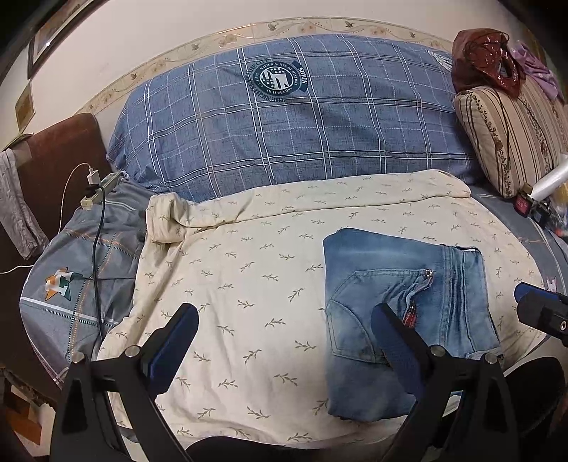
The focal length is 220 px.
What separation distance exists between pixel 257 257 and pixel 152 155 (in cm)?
43.6

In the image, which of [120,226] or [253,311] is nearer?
[253,311]

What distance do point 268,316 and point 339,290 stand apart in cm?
10.1

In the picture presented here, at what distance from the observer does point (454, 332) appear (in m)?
0.164

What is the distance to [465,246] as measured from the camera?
0.918 ft

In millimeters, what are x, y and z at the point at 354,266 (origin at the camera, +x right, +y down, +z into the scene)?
(87, 27, 255)

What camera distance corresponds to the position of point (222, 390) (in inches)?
8.36

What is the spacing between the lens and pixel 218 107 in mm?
467

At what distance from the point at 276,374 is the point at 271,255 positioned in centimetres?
19.6

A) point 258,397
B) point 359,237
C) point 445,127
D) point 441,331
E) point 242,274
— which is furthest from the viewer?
point 445,127

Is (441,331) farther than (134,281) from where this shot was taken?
No

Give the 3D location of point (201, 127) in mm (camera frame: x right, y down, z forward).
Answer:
(-214, -307, 485)

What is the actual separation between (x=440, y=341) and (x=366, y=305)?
9.3 centimetres

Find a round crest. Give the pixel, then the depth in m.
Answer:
(276, 79), 0.441 m

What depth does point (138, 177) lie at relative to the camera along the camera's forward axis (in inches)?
20.16

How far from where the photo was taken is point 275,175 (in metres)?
0.530

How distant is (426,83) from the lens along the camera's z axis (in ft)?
1.336

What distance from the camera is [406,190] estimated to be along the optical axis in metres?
0.435

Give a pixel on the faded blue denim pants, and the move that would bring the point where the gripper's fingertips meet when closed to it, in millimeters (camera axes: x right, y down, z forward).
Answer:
[408, 306], offset (125, 27, 55)
